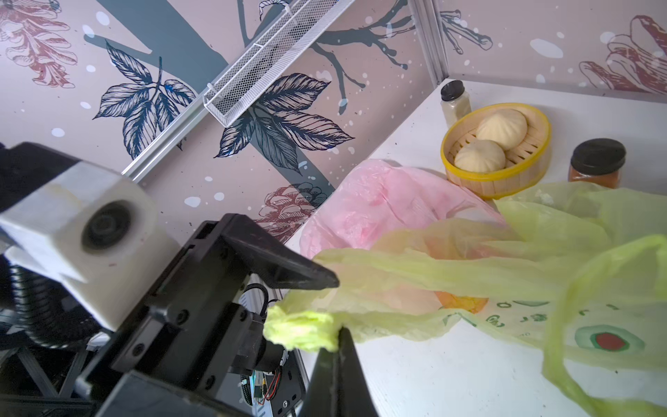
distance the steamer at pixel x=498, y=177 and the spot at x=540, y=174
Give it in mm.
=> 78 mm
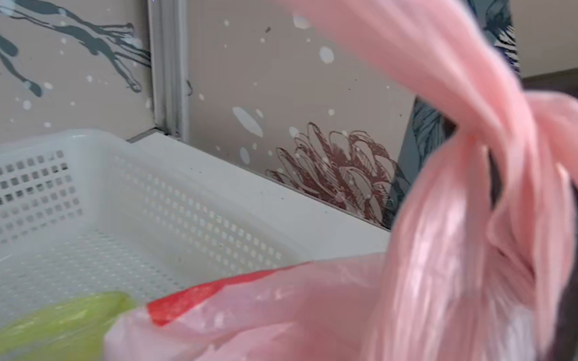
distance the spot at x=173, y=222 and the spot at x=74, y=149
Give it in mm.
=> 144 mm
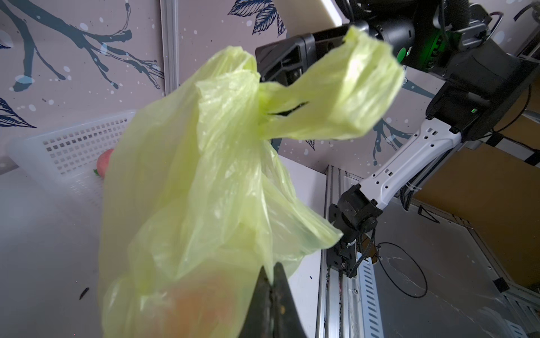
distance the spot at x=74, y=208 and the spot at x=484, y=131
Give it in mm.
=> 778 mm
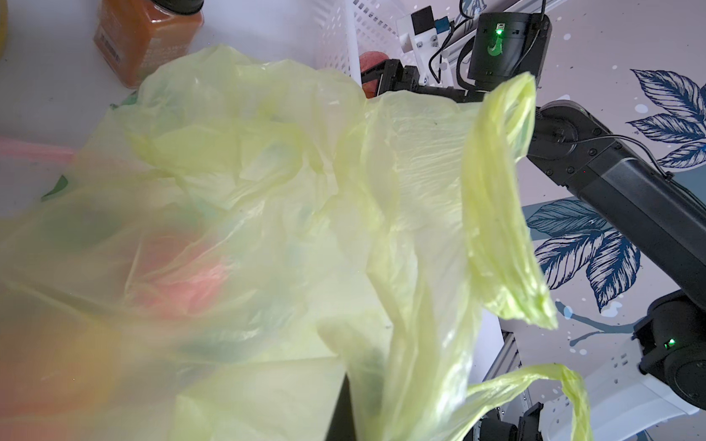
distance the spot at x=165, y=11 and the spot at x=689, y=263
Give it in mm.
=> 444 mm
